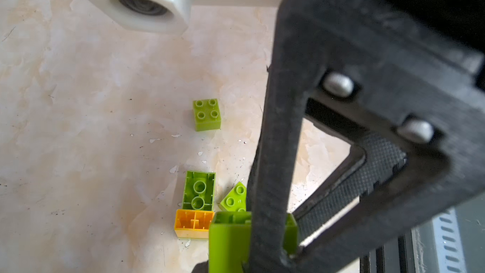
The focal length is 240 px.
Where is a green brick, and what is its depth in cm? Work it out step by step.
Position in the image: (199, 186)
Endpoints: (184, 189), (213, 192)
Apparent span = √((213 − 184)² + (192 − 189)²) = 29 px
Physical span ≈ 3.2 cm
Distance = focal length × physical span / apparent span = 240 × 3.2 / 29 = 26.5 cm
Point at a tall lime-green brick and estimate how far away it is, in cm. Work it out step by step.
Position in the image: (206, 108)
Endpoints: (205, 99), (209, 129)
Apparent span = √((209 − 205)² + (129 − 99)²) = 30 px
Physical span ≈ 3.6 cm
Distance = focal length × physical span / apparent span = 240 × 3.6 / 30 = 28.8 cm
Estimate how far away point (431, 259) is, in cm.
28.6
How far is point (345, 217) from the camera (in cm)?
7.4
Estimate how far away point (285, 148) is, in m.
0.067
